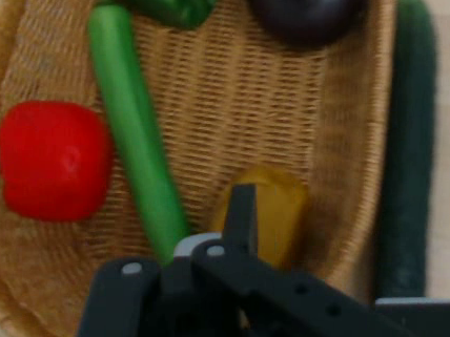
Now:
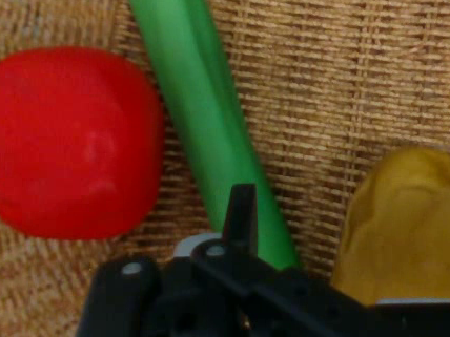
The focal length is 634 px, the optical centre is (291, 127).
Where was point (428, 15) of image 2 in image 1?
[283, 94]
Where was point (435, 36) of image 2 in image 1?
[287, 106]
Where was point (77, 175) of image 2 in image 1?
[58, 172]
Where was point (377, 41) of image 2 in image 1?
[252, 108]
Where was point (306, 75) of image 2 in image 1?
[207, 128]
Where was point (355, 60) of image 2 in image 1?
[237, 119]
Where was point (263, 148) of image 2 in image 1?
[177, 173]
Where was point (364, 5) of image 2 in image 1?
[244, 87]
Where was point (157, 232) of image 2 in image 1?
[103, 227]
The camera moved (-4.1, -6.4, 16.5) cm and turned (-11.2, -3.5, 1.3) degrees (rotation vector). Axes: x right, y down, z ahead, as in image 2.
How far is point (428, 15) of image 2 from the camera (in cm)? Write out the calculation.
Match in image 1: (283, 94)
Lens distortion: small
With the camera's turn undone = (283, 94) rotated by (11.2, 3.5, -1.3) degrees = (320, -34)
Disparity in x = 320 - 428 = -108 px
Pixels from centre = 320 - 291 = 29 px
Depth = (focal length * move right - pixels from centre * move ahead) / disparity = (634 * (-4.1) - 29 * 16.5) / (-108) = (-2599.4 - 478.5) / (-108) = -3077.9 / (-108) = 28.5 cm
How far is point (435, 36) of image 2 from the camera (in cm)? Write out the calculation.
Match in image 1: (287, 106)
Lens distortion: small
With the camera's turn undone = (287, 106) rotated by (11.2, 3.5, -1.3) degrees = (324, -21)
Disparity in x = 324 - 435 = -111 px
Pixels from centre = 324 - 291 = 33 px
Depth = (focal length * move right - pixels from centre * move ahead) / disparity = (634 * (-4.1) - 33 * 16.5) / (-111) = (-2599.4 - 544.5) / (-111) = -3143.9 / (-111) = 28.3 cm
